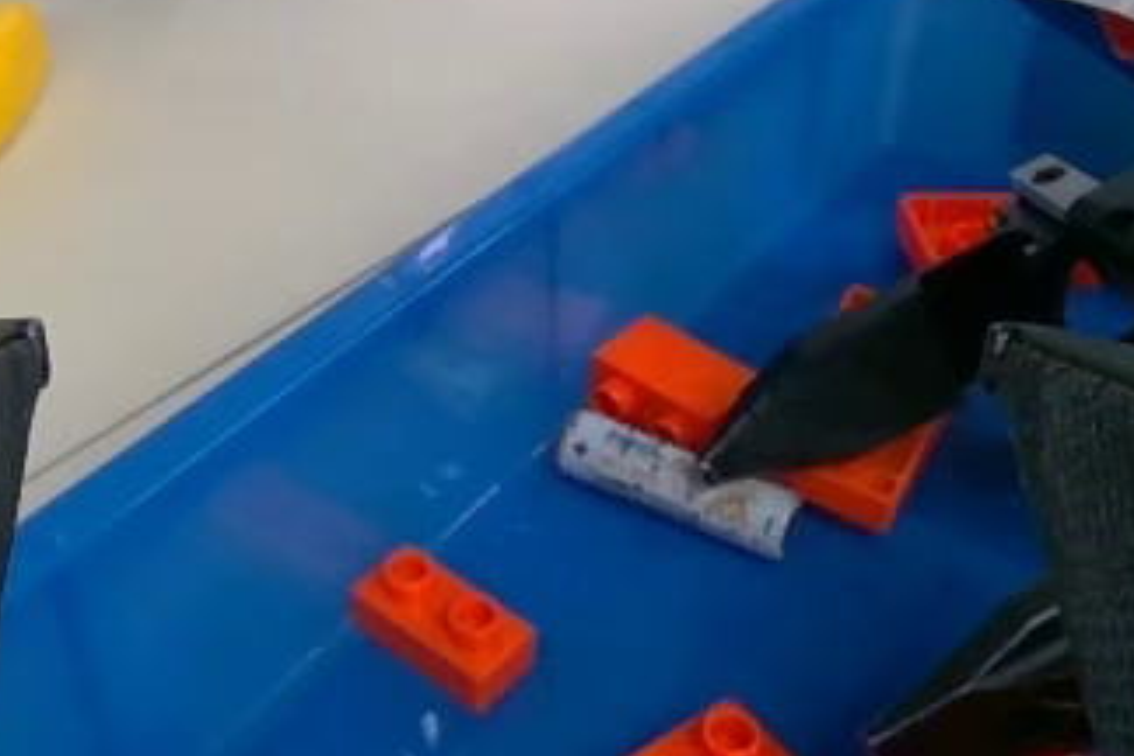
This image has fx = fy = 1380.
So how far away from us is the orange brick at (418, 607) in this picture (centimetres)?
About 23.9 cm
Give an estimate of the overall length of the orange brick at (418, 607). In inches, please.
About 1.2 in
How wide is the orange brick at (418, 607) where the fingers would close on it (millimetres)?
About 16 mm
